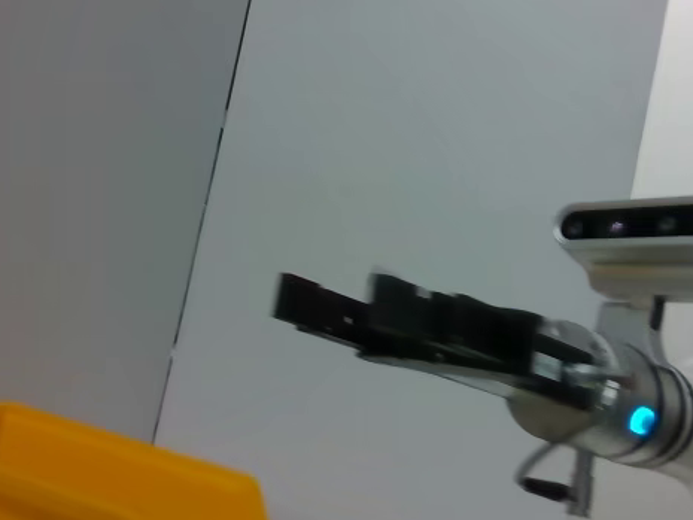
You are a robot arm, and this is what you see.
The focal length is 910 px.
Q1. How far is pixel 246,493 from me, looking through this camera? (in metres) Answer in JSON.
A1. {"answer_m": 0.517}

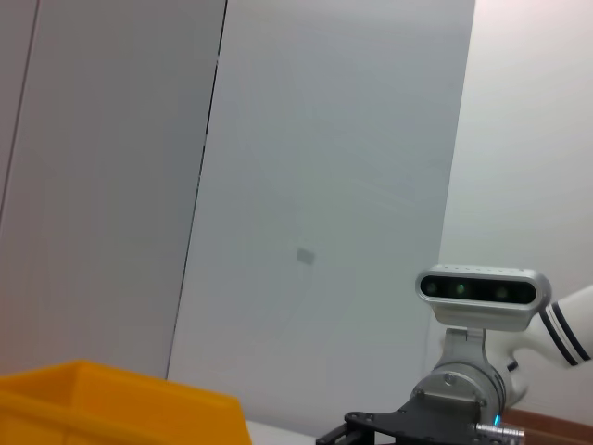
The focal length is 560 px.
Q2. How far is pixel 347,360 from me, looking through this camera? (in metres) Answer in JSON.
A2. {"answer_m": 0.869}

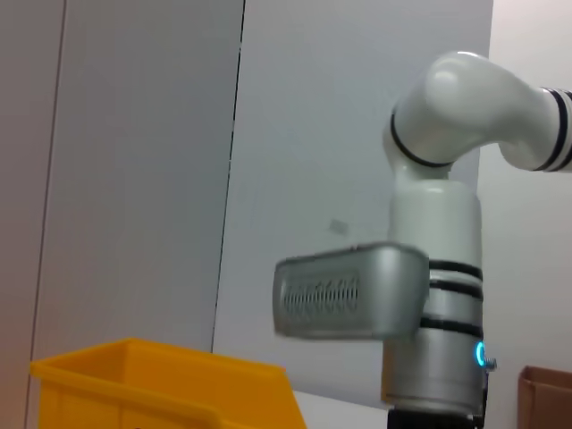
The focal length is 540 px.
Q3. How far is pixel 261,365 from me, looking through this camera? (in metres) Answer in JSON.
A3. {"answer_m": 0.536}

